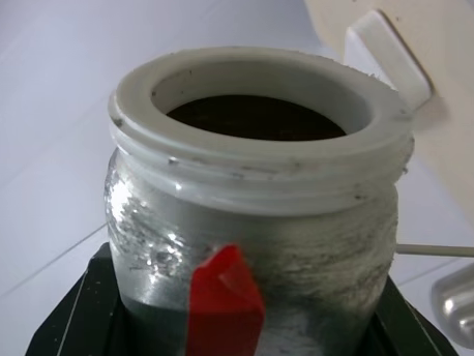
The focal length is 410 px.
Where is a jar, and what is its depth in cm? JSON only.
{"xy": [257, 265], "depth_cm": 5.4}
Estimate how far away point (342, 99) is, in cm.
6.2
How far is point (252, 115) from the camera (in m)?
0.068
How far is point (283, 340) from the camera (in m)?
0.058
